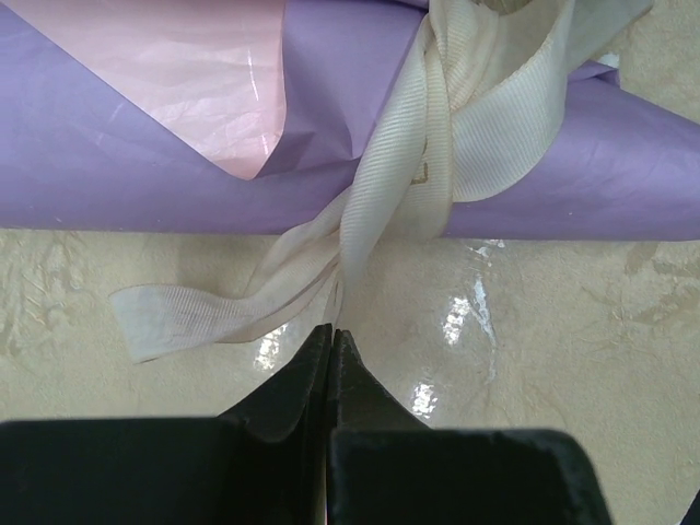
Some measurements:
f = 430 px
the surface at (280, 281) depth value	0.136 meters.
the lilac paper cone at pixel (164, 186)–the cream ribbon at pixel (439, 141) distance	0.072 meters.
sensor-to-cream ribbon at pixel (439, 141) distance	0.103 meters.
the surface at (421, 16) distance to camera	0.104 meters.
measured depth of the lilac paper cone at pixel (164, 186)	0.112 meters.
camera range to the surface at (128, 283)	0.182 meters.
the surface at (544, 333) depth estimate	0.176 meters.
